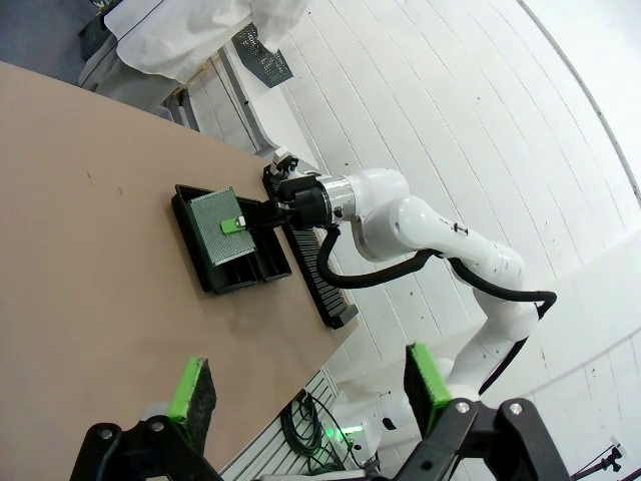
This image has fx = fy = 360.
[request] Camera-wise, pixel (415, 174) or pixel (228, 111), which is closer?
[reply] Pixel (415, 174)
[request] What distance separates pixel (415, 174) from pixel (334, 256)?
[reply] 0.69 m
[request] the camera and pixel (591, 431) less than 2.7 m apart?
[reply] Yes
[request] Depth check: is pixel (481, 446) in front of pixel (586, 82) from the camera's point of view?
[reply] Yes
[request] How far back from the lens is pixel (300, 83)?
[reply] 2.28 m
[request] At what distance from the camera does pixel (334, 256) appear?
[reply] 2.19 m
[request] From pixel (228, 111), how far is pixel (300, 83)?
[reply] 0.57 m
